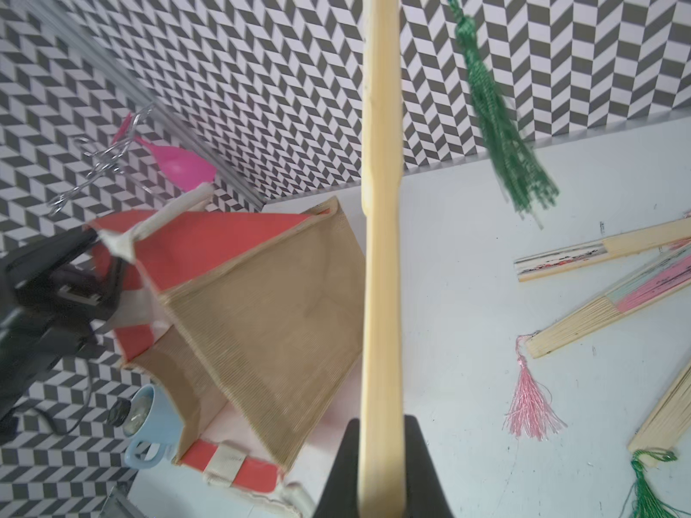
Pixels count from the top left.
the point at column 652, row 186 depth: 14.7 inches
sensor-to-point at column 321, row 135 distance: 23.8 inches
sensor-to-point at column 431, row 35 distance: 15.9 inches
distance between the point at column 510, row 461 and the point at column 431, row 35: 19.9 inches
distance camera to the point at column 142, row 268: 8.5 inches
